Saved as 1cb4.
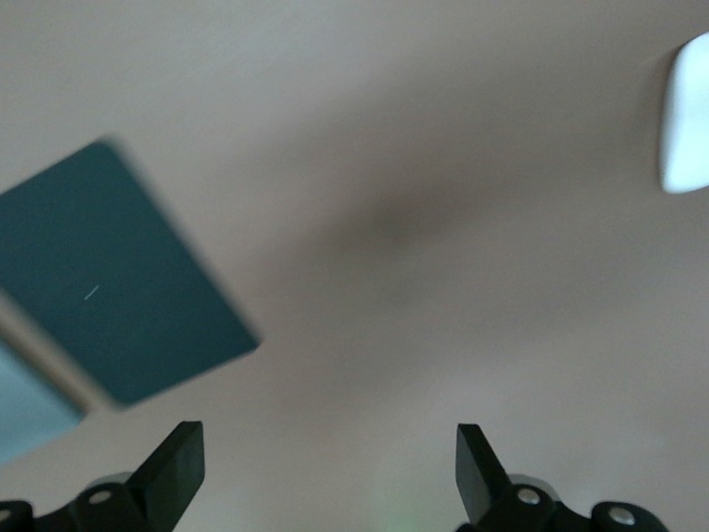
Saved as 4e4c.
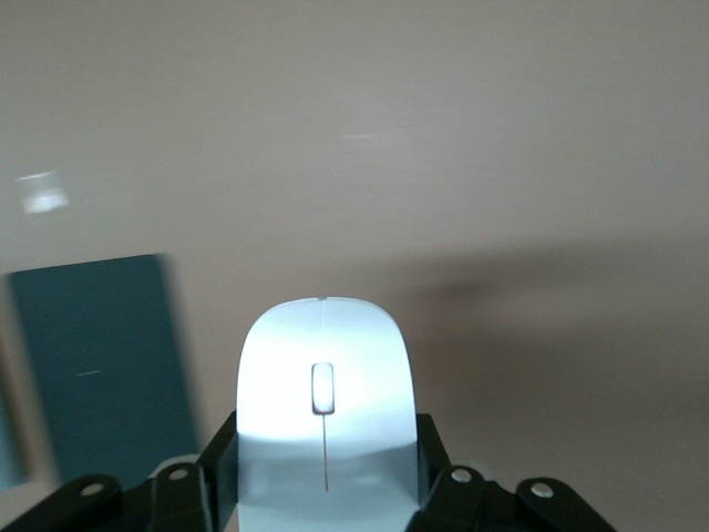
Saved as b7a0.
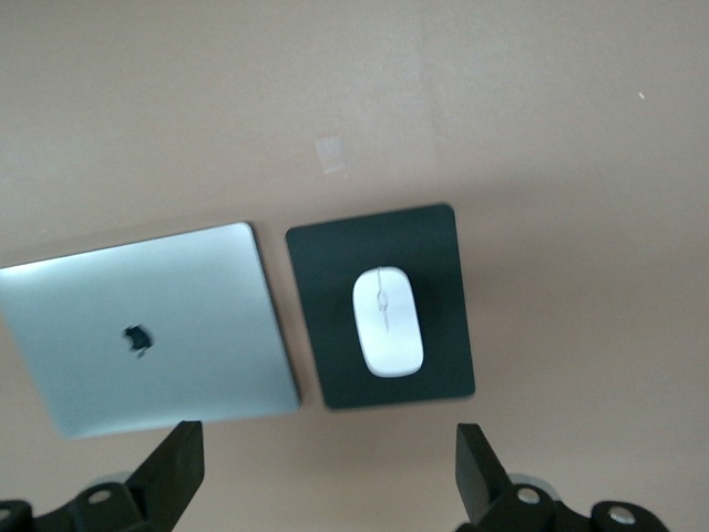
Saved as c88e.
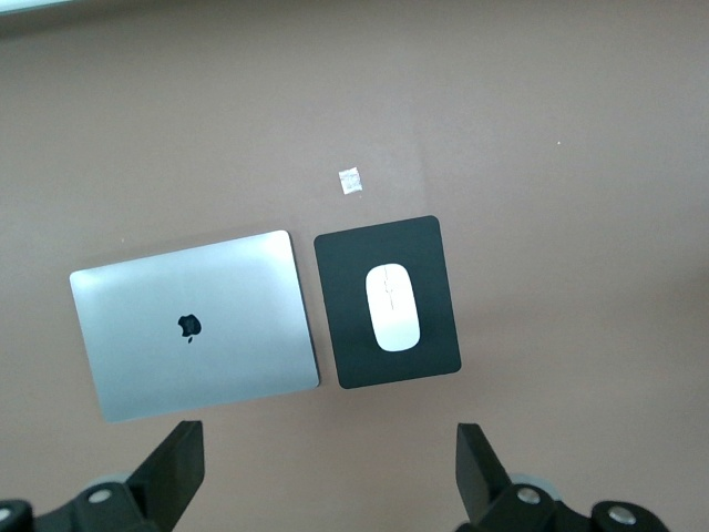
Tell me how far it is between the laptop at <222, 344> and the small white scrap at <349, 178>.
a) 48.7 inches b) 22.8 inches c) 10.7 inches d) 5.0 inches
c)

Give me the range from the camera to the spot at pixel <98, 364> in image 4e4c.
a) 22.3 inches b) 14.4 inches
b)

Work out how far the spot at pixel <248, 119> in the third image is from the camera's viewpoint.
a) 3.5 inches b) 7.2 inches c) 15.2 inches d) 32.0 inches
c)

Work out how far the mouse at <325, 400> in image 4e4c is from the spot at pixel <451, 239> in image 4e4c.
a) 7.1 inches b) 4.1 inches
a)

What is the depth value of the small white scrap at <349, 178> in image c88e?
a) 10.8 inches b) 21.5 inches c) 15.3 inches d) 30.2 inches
b)

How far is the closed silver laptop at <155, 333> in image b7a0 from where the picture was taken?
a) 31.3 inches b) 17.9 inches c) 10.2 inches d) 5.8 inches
b)

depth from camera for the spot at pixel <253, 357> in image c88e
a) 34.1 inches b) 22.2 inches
b)

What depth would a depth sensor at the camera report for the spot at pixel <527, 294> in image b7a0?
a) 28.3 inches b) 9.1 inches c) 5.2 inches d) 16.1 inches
d)

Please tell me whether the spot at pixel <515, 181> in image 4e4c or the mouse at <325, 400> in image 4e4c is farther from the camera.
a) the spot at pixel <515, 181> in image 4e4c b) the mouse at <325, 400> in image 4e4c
a)

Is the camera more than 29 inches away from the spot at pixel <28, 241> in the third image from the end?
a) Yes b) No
b)

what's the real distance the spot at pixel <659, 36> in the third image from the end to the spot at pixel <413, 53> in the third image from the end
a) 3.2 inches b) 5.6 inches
b)

